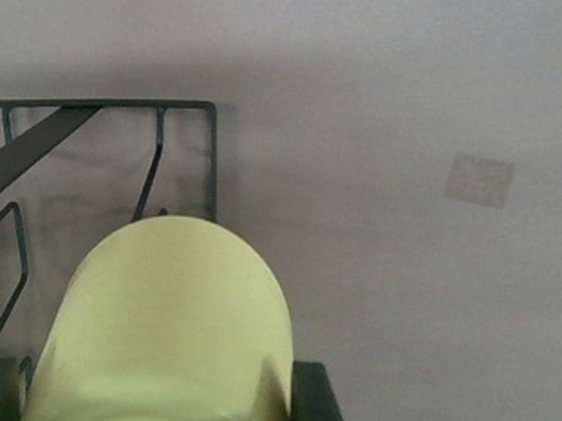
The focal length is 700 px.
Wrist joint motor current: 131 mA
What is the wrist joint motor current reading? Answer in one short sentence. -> The wrist joint motor current is 131 mA.
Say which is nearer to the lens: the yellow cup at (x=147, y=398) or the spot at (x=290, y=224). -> The yellow cup at (x=147, y=398)
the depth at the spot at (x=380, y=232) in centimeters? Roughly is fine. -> 36 cm
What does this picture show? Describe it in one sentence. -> A rounded, pale yellow-green object is in front of a dark wire rack on a plain greyish surface with a small square mark on it.
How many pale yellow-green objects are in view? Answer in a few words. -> Just one
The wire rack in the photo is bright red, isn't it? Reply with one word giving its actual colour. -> Black
